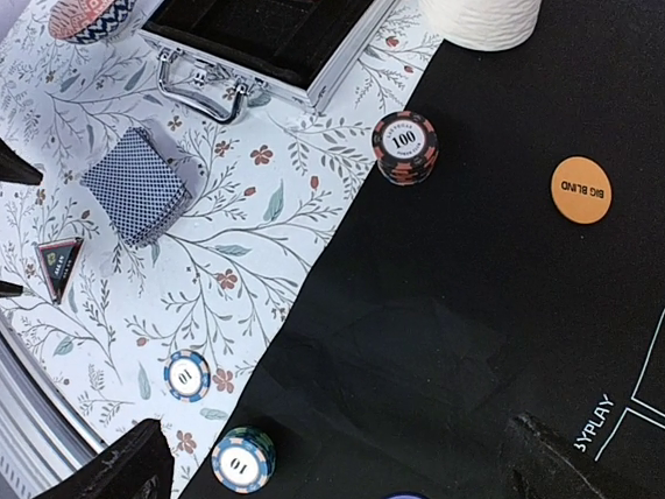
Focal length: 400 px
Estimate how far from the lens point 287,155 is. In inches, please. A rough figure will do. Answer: 11 inches
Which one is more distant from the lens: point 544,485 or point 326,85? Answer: Point 326,85
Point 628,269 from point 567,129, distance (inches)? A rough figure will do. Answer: 4 inches
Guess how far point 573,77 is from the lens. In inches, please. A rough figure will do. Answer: 10 inches
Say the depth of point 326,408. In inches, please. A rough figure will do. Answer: 10 inches
